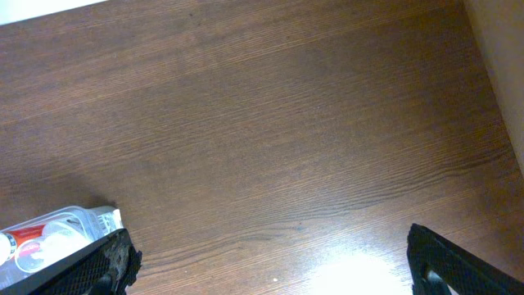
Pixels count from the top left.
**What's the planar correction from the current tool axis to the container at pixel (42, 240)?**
left: 22.5 cm; down: 13.0 cm

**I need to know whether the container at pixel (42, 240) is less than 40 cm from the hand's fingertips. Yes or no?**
yes

